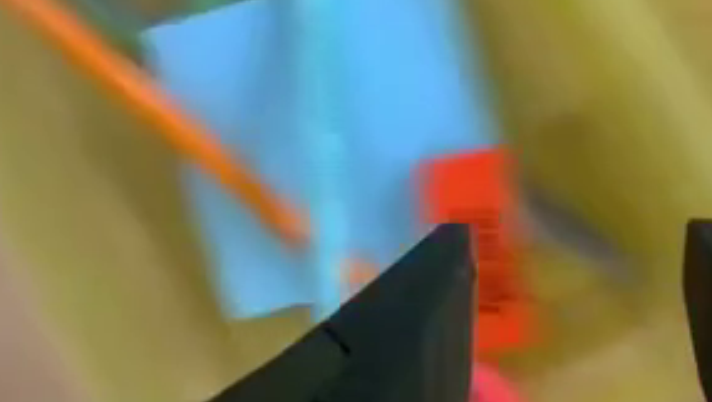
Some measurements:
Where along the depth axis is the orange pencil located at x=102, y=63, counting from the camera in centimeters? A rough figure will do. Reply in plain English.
Looking through the camera, the orange pencil located at x=102, y=63 is about 22cm away.
